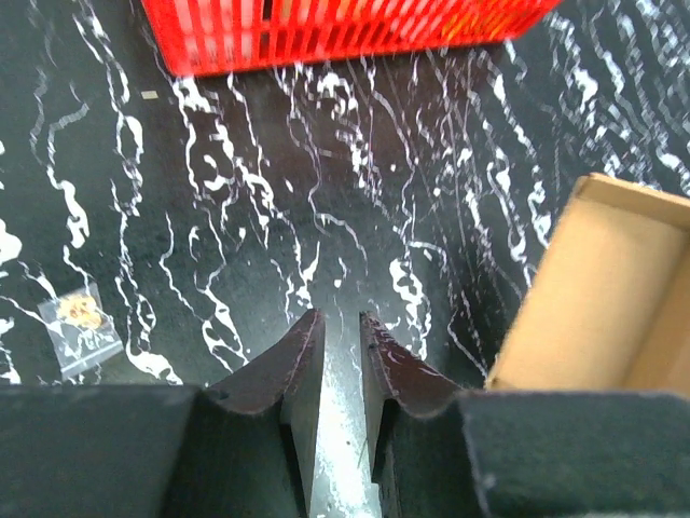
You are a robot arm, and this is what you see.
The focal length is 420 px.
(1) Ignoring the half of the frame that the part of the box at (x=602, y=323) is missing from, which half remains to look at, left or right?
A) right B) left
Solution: A
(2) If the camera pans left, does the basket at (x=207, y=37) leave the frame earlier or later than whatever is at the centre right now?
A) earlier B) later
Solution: B
